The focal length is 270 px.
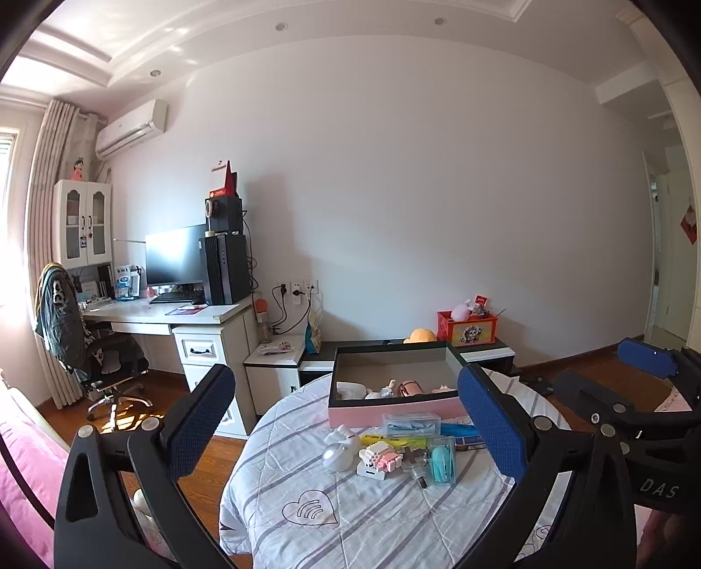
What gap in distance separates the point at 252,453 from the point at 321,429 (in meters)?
0.128

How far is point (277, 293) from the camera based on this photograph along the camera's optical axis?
63.99 inches

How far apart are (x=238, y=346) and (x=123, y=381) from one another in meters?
0.917

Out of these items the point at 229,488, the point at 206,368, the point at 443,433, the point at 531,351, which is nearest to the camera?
the point at 229,488

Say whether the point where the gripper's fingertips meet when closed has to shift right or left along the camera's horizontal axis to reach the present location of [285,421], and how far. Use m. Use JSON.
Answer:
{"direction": "left", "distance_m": 0.106}

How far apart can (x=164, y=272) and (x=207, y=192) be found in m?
0.602

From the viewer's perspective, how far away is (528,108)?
4.428ft

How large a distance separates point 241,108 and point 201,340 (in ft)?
5.046

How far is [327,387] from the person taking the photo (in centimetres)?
56.2

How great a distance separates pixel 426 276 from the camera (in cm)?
158.4

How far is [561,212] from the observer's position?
145.9 cm

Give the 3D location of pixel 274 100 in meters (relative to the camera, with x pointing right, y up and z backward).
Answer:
(-0.468, 1.262, -1.459)

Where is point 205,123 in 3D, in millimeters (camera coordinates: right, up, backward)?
(-1003, 1189, -1497)

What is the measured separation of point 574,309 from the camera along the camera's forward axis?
61.06 inches

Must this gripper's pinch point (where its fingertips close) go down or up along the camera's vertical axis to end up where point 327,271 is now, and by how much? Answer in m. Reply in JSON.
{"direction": "up", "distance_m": 0.132}

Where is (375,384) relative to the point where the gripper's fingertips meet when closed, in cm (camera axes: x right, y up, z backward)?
(6.8, -17.4, -42.4)

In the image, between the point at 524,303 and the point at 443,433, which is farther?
the point at 524,303

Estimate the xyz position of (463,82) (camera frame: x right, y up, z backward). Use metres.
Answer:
(0.852, 1.469, -1.363)

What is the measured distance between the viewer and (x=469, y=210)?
1.513 m

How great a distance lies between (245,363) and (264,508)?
1158 millimetres

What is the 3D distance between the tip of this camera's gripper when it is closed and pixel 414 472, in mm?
281

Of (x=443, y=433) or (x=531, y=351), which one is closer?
(x=443, y=433)

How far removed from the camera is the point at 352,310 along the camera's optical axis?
5.374 ft

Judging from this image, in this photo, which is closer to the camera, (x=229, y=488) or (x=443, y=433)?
(x=229, y=488)

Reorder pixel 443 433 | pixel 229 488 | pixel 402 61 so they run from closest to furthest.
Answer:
pixel 229 488 < pixel 443 433 < pixel 402 61

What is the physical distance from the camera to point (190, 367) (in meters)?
1.165

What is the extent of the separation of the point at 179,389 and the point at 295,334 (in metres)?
1.086
